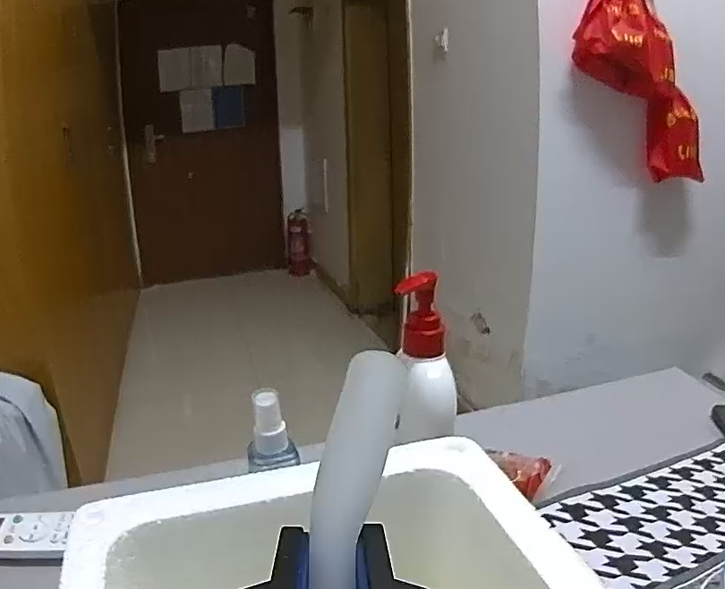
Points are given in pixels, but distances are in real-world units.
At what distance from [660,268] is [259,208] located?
9.243 feet

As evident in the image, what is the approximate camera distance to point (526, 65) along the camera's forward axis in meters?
1.337

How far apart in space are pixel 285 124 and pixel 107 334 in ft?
6.882

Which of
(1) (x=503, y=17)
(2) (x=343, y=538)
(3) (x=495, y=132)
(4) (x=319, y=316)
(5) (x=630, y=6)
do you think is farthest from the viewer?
(4) (x=319, y=316)

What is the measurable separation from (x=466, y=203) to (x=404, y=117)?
0.782m

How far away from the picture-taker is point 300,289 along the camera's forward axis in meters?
3.510

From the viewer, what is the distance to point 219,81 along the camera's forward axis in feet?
11.395

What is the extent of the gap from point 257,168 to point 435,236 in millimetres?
2083

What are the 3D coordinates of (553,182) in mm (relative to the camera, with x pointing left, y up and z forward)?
(-501, 310, 1382)

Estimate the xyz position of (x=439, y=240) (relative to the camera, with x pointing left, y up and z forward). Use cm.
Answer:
(-27.8, 19.9, 197.8)

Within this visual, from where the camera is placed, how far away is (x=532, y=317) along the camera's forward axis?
1487 mm

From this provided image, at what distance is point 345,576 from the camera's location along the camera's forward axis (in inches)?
3.97

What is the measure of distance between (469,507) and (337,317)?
2839 millimetres

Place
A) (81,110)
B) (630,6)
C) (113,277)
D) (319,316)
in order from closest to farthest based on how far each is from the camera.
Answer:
1. (630,6)
2. (81,110)
3. (113,277)
4. (319,316)

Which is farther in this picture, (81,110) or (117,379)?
(117,379)

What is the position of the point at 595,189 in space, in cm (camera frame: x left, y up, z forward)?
(-64.3, 31.3, 142.6)

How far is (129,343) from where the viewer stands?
2754 millimetres

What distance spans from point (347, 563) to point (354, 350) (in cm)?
250.1

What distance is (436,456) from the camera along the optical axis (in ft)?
0.735

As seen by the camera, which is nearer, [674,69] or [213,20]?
[674,69]

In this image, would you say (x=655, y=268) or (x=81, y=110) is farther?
(x=81, y=110)

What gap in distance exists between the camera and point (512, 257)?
1.536 metres

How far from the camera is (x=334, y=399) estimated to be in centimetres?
214.9
